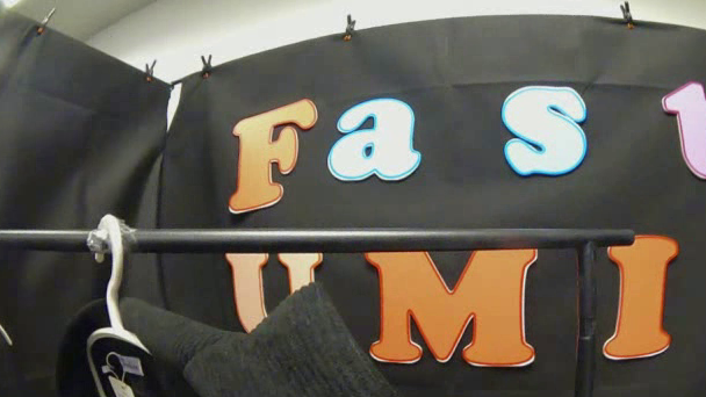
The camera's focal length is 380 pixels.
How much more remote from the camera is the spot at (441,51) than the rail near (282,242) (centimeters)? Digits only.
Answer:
68.0
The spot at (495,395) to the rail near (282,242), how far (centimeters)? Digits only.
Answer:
72.2
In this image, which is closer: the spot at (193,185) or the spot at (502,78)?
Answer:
spot at (502,78)
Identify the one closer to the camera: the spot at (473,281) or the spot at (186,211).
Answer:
spot at (473,281)
